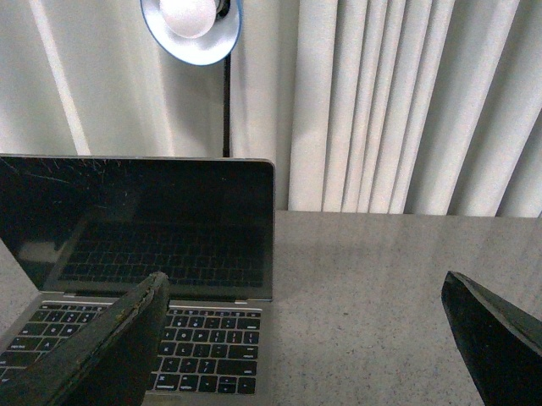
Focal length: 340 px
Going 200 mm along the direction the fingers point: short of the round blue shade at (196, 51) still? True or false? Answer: True.
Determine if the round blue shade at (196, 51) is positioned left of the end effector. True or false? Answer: True.
